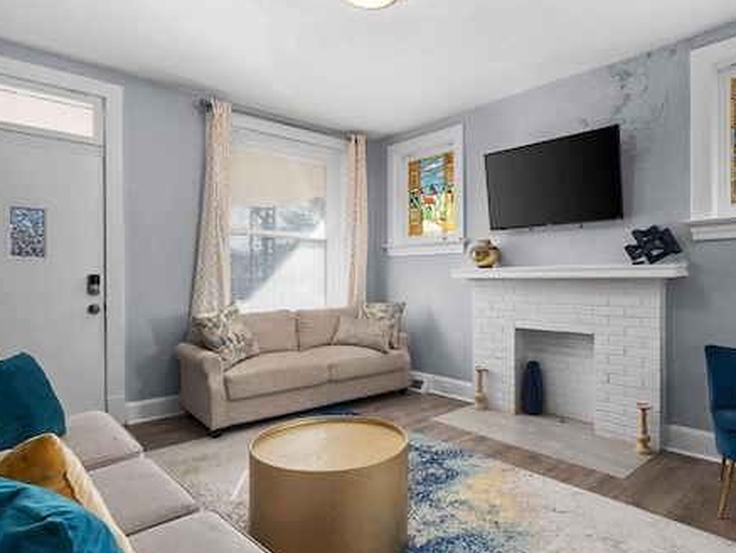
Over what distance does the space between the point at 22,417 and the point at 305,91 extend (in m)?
3.03

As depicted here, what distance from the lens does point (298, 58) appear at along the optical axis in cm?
341

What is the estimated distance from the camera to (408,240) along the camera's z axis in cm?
500

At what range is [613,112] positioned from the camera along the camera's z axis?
3249mm

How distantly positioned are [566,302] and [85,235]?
3.58m

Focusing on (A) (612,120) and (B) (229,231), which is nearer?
(A) (612,120)

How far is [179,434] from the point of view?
3.56 meters

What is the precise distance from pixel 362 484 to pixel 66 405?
286 cm

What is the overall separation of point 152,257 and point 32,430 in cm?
220

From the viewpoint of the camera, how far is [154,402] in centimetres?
395

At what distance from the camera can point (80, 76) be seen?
3.67 metres

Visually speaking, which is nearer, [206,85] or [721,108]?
[721,108]

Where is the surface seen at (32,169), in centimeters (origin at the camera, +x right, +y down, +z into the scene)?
(-225, -72, 352)

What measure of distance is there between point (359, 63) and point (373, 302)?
8.01 feet

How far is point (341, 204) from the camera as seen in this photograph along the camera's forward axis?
5130 mm

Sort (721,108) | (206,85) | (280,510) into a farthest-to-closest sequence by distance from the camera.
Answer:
(206,85) > (721,108) > (280,510)

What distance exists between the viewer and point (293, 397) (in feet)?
12.3

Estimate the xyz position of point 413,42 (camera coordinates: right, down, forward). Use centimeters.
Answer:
(32, -153, 312)

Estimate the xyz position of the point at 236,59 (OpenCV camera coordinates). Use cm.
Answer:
(-90, -152, 350)

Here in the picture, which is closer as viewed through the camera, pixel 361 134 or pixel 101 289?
pixel 101 289

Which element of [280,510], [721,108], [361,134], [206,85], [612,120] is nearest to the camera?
[280,510]

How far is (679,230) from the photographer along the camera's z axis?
2.90m

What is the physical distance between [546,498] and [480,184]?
2737 millimetres
